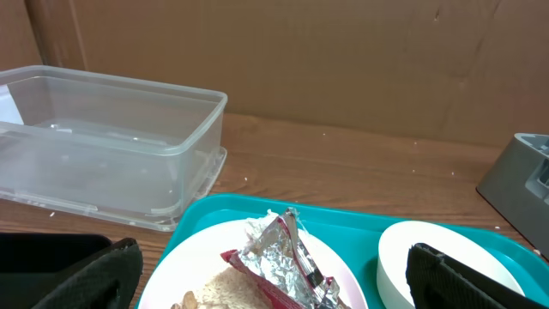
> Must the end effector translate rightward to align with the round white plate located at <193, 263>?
no
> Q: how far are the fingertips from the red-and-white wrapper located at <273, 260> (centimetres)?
roughly 13.7 cm
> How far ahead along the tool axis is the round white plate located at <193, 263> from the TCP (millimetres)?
roughly 124 mm
